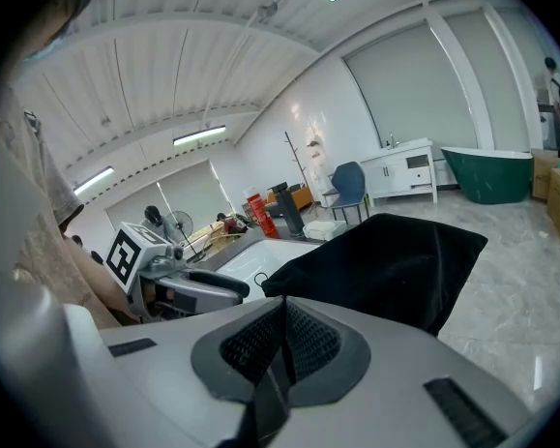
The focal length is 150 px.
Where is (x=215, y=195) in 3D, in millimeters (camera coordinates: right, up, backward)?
(-2158, 937, -4632)

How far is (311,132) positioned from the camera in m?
2.725

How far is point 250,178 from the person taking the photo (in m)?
5.073

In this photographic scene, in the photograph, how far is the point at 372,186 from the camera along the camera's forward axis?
1.971 m

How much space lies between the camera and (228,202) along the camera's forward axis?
4905 mm

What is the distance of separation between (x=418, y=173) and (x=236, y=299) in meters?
2.337

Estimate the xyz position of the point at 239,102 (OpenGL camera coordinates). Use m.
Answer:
(-0.945, 2.768, -2.724)

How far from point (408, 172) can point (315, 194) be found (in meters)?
2.065

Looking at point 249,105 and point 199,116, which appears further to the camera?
point 249,105

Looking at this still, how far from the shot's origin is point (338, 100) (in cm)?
205.1

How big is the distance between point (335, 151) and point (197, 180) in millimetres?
4081

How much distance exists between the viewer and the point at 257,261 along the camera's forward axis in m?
0.583

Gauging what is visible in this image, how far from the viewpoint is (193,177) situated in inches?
165.70

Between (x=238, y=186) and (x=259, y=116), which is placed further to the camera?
(x=238, y=186)

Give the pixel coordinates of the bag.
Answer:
(393,257)

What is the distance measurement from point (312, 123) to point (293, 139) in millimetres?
628

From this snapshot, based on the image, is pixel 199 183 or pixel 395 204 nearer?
pixel 395 204

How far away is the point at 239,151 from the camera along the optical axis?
15.741 ft
